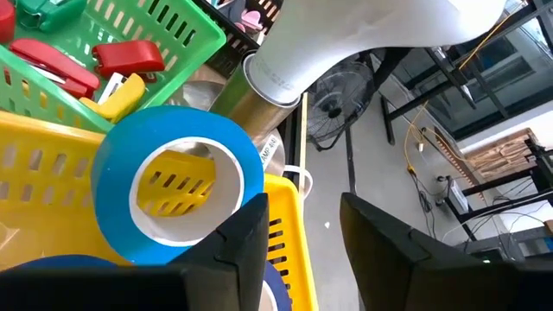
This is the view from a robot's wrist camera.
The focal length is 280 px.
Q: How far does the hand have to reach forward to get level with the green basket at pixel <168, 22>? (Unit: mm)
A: about 109 mm
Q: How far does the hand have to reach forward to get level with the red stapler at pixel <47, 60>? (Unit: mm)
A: about 53 mm
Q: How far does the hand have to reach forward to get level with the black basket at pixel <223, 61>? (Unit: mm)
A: about 156 mm
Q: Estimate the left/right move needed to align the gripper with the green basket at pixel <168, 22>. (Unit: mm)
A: 88 mm to the left
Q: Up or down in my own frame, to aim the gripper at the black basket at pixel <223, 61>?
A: up
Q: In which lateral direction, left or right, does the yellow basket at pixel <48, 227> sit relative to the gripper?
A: left
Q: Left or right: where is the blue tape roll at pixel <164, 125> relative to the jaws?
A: left
